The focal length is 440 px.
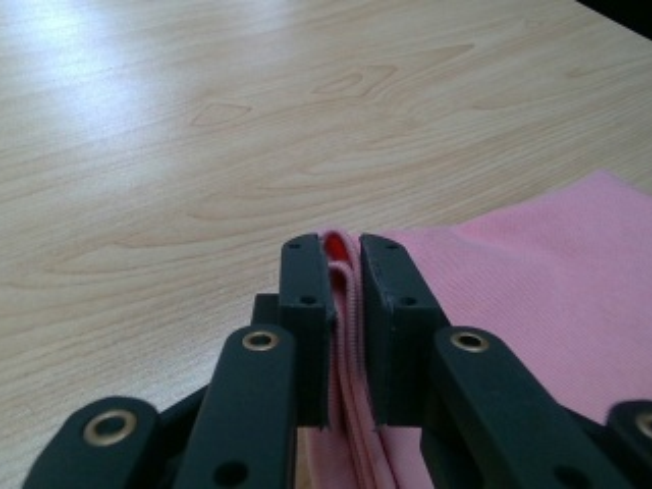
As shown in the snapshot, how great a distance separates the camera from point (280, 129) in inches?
8.40

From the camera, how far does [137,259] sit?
0.155 metres

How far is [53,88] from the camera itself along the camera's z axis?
204 millimetres

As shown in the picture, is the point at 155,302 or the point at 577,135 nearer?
the point at 155,302

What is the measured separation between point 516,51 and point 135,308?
29.2cm

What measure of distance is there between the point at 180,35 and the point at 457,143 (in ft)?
0.551

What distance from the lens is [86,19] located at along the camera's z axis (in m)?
0.246

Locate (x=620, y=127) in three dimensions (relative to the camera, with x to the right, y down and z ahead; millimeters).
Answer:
(171, -68, 266)

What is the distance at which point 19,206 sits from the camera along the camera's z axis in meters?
0.160

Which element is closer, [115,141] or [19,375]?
[19,375]

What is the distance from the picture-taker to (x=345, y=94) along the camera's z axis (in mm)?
240

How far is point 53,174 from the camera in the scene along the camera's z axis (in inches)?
6.79

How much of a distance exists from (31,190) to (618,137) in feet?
0.978

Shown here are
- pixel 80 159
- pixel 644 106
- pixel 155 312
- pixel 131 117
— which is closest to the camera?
pixel 155 312

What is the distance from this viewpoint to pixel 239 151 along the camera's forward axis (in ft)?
0.651

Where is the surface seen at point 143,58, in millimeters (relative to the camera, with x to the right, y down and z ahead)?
(-98, -100, 232)

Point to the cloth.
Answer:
[583, 276]

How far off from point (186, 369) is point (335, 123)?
14.2 cm
